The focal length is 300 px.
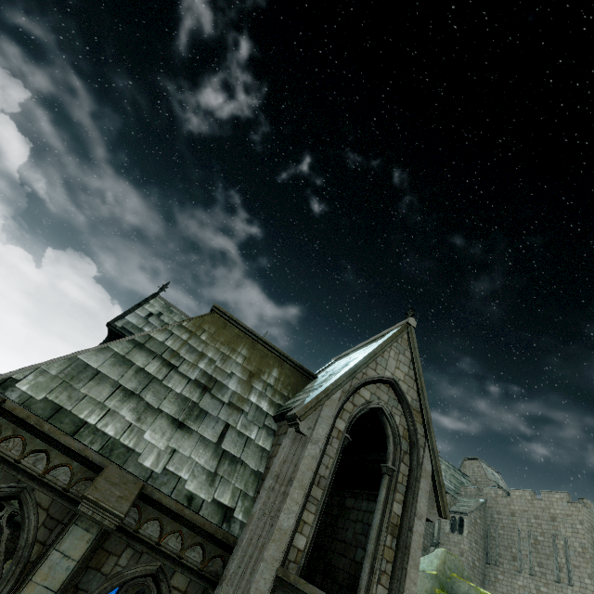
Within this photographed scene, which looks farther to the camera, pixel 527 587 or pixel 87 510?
pixel 527 587

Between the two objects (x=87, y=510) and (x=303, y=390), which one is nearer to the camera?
(x=87, y=510)

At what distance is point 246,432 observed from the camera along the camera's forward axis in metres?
9.10

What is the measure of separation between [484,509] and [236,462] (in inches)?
1577

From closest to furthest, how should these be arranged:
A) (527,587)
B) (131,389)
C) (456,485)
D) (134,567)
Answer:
1. (134,567)
2. (131,389)
3. (527,587)
4. (456,485)

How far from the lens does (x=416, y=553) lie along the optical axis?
25.2ft

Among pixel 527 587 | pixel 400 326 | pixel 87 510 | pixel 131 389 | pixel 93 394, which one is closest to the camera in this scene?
pixel 87 510

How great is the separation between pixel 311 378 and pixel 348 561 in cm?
594

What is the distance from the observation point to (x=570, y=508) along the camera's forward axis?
92.4ft

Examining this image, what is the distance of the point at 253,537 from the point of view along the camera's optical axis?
21.4 ft

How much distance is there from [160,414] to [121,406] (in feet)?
3.21

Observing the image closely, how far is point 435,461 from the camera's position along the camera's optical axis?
9.12 meters

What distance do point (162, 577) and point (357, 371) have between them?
6759mm

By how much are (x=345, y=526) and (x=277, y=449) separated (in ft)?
13.7

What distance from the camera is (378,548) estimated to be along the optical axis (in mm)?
7559

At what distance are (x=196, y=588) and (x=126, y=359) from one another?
18.7 ft

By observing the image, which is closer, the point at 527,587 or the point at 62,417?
the point at 62,417

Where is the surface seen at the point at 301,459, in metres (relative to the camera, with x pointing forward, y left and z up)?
(7.47, -0.11, -4.10)

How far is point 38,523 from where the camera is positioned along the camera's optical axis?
19.4 ft

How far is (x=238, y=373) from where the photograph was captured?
10.6m

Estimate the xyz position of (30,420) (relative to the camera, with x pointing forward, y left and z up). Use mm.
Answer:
(6176, 5549, -2576)

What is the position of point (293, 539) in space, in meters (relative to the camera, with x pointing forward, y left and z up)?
(6.77, 0.07, -5.53)

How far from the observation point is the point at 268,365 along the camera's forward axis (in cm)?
1183
